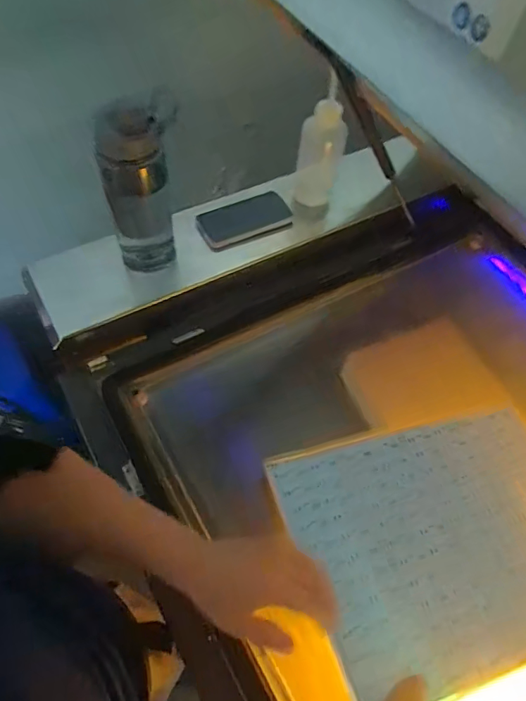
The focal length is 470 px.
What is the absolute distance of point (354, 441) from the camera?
646mm

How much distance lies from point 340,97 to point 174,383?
1.644 ft

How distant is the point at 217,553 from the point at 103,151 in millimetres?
491

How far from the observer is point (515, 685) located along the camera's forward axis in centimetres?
81.3

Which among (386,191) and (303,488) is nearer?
(303,488)

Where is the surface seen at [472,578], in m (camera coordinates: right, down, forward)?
(0.243, 0.265, 0.534)

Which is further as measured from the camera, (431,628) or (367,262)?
(367,262)

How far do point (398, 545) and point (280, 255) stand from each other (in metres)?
0.480

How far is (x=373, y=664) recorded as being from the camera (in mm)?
464

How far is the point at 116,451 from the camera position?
63.7 cm

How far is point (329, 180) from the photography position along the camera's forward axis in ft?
2.840

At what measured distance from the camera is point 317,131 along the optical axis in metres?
0.778

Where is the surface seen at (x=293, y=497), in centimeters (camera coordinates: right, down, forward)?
(3.9, 18.3, 57.5)

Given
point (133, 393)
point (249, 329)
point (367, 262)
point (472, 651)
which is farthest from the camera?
point (367, 262)

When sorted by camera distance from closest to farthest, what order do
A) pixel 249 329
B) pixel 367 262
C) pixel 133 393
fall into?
1. pixel 133 393
2. pixel 249 329
3. pixel 367 262

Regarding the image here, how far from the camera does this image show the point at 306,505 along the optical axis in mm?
571

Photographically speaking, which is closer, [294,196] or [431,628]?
[431,628]

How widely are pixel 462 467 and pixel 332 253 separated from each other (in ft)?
1.343

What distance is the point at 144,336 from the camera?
0.714 meters

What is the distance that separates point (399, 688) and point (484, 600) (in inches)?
5.67

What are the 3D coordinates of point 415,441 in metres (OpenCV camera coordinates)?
(0.215, 0.128, 0.651)

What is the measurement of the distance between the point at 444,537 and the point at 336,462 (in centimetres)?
15.6

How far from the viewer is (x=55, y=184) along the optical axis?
2.910 feet
